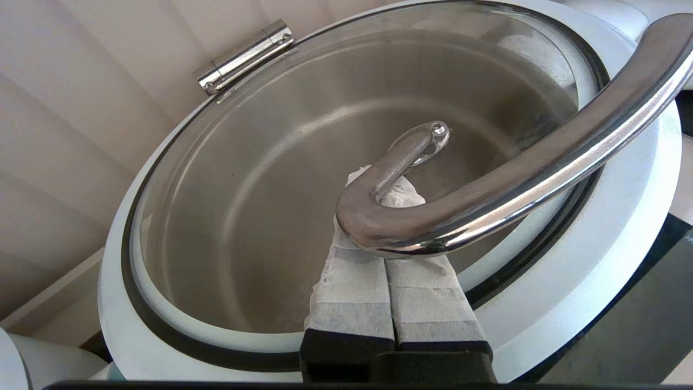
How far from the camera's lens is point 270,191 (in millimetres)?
364

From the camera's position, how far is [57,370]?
0.929ft

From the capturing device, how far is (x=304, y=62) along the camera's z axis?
36.2cm

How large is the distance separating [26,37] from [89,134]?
9.9cm

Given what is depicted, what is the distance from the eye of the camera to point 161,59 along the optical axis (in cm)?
37.1

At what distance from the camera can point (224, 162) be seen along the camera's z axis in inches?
13.63

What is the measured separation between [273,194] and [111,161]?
203mm

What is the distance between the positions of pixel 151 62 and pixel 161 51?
0.016m

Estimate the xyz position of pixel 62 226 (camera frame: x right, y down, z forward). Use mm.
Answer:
(-336, 31, 411)

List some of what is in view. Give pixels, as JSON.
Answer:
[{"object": "steel loop handle", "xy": [514, 179]}, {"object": "lid", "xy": [622, 216]}]

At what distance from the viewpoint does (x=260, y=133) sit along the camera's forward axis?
372 mm

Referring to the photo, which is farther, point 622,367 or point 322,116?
point 322,116

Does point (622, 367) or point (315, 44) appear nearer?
point (622, 367)

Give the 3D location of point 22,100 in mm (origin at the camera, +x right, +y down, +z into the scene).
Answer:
(-307, -94, 329)

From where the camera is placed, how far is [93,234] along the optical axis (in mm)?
437

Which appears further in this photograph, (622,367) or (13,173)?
(13,173)

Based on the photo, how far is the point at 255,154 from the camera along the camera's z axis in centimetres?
37.2

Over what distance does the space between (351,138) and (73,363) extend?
12.99 inches
